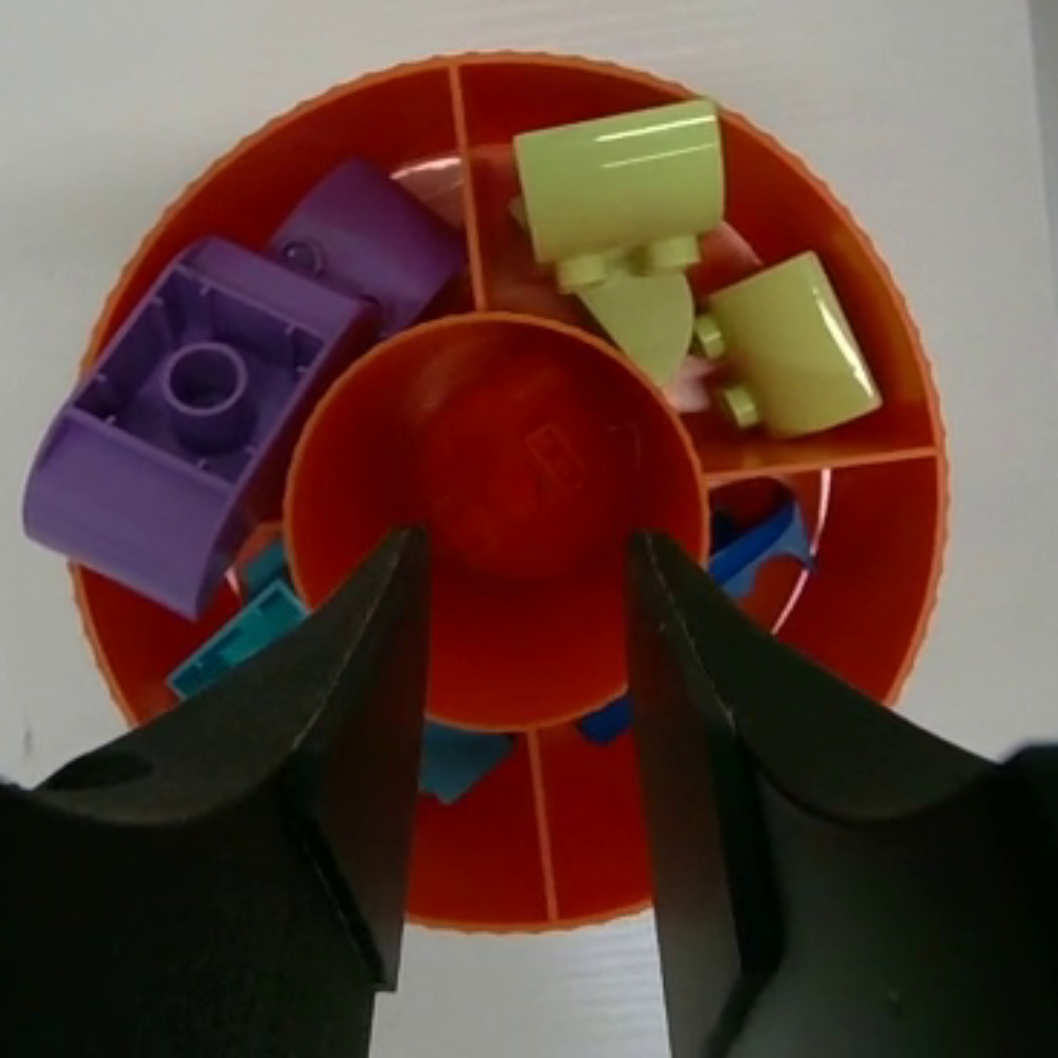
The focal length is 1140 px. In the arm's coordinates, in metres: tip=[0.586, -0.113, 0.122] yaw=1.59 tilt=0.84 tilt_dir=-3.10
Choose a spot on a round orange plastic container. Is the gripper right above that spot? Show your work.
Round orange plastic container: pixel (419, 436)
Where the gripper would land: (537, 479)
Error right in the picture ≈ -0.025 m
Error up in the picture ≈ 0.008 m
Picture right, in the arm's axes = (cos(yaw), sin(yaw)) = (cos(1.59), sin(1.59)) = (-0.019, 1.000)
Picture up, in the arm's axes = (-sin(yaw), cos(yaw)) = (-1.000, -0.019)
Move = error right × picture right + error up × picture up = -0.025 × (-0.019, 1.000) + 0.008 × (-1.000, -0.019) = (-0.008, -0.025) m
Goal = tip + move = (0.586, -0.113) + (-0.008, -0.025) = (0.578, -0.138) m
Length of the move = √((-0.008)² + (-0.025)²) = 0.026 m
Lined up (within 0.02 m)? 0.026 ≥ 0.02, so no
